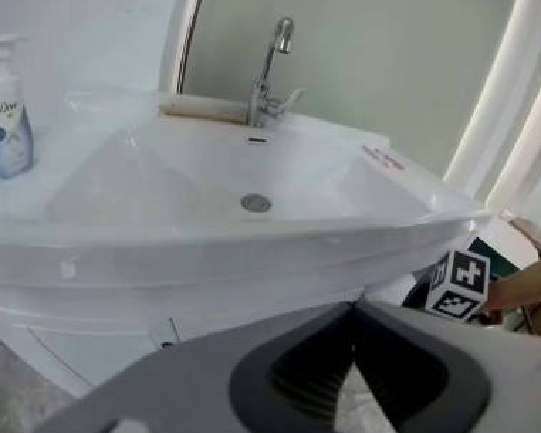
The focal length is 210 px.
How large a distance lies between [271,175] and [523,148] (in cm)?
246.1

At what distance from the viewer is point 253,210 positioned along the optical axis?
48.6 cm

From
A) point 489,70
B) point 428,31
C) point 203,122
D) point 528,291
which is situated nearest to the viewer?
point 528,291

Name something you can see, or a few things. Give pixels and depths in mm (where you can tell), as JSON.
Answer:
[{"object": "pump soap bottle", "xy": [10, 122]}, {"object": "tap", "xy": [260, 101], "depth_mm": 496}]

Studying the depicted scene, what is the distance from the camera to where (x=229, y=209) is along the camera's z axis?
0.476m

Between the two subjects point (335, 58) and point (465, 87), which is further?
point (465, 87)

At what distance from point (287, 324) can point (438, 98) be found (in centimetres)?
123.6

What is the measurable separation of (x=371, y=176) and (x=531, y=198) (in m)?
3.144

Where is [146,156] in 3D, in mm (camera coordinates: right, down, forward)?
(-262, -117, 439)

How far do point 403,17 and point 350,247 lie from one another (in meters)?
0.957

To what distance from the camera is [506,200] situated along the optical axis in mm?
1307

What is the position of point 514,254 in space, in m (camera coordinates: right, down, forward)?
(1.301, 0.255, 0.669)

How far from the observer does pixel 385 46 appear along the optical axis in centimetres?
59.7

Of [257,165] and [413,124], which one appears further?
[413,124]

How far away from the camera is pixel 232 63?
60.0 cm

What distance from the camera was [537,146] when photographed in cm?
91.6

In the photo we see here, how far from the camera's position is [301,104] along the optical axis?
2.327ft

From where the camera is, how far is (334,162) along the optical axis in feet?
1.950
